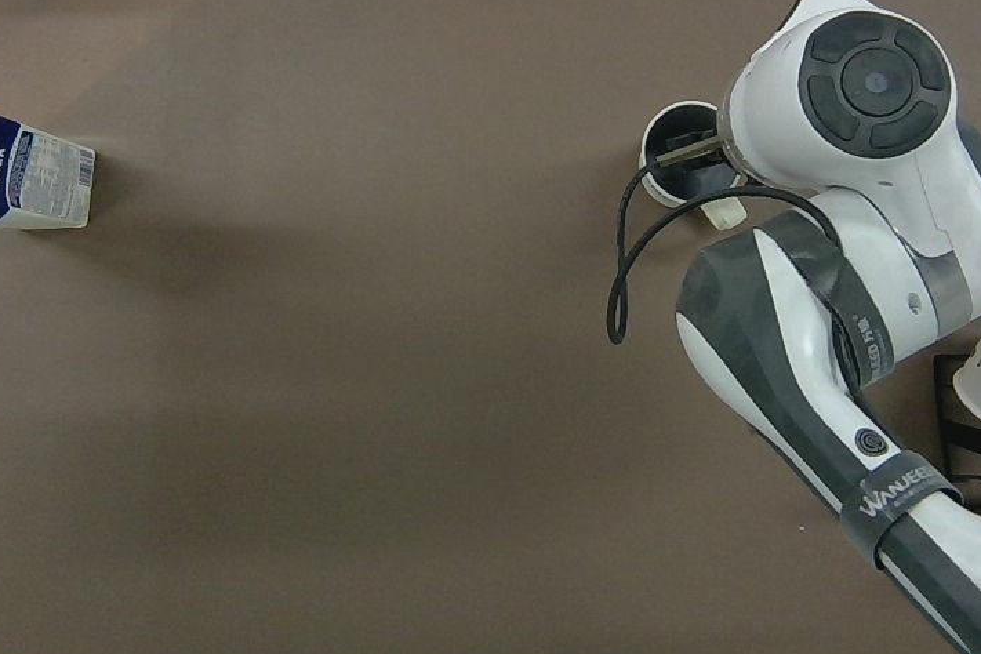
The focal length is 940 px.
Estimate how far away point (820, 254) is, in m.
0.462
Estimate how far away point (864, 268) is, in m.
0.456
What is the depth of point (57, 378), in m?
0.839
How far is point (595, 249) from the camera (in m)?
0.852
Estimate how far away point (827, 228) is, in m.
0.469
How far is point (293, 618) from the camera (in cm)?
81.6
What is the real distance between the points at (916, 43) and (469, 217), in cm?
50.0
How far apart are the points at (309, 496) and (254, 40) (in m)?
0.415
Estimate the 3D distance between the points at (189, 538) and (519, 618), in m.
0.293
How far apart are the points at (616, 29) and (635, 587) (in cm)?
49.6
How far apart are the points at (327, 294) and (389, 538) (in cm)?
22.0
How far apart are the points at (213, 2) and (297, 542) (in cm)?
49.4
